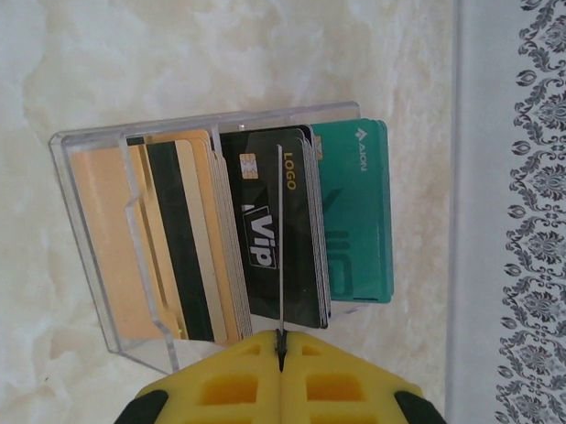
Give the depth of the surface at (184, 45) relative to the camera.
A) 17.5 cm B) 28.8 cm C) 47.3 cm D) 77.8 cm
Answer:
A
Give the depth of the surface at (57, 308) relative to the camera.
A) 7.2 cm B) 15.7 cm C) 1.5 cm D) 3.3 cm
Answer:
B
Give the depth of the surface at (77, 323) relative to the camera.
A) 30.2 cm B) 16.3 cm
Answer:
B
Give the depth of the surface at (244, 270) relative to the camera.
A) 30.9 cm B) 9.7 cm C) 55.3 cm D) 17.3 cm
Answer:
D
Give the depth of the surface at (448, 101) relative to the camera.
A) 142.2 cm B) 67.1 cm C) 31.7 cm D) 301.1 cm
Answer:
C
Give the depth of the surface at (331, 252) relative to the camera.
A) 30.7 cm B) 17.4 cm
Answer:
B
